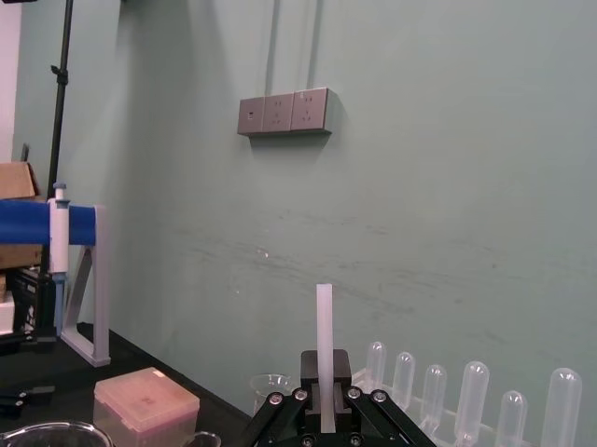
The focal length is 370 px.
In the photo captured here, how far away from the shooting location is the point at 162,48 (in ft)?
3.975

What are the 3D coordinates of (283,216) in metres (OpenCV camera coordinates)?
(-0.045, -0.030, 0.863)

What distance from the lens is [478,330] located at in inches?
23.58

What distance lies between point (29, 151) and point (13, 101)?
0.421m

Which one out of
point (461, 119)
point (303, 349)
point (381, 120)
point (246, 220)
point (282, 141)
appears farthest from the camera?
point (246, 220)

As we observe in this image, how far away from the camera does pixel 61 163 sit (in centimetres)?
170.7

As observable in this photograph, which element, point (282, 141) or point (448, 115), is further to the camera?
point (282, 141)

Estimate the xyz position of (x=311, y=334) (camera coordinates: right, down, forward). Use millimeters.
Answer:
(19, 230, 799)

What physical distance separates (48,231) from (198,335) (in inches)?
21.51

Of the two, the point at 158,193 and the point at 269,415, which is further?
the point at 158,193

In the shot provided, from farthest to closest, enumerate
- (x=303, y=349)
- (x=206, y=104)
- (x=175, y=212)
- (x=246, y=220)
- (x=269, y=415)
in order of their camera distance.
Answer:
(x=175, y=212) > (x=206, y=104) > (x=246, y=220) > (x=303, y=349) > (x=269, y=415)

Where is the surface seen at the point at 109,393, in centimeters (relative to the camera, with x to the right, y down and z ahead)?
(-24.4, 20.8, 46.1)

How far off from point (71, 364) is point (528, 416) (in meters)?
0.749

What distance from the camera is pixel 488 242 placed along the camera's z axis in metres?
0.595

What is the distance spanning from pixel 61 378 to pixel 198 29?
3.245ft

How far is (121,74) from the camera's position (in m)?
1.381

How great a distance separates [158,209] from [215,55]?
0.508 metres

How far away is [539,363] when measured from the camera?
0.546 meters

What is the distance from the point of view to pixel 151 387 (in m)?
0.483

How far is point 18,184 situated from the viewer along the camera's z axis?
1502 mm

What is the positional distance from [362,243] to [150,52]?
104.7cm

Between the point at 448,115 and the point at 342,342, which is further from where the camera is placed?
the point at 342,342

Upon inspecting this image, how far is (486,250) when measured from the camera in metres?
0.597
